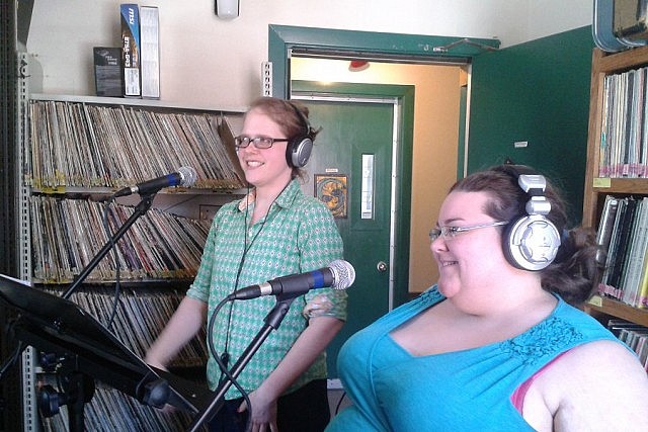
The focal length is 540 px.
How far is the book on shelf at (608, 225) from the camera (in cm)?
155.5
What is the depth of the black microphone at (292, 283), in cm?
97.7
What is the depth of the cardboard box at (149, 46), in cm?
217.4
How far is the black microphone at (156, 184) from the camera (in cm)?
153.2
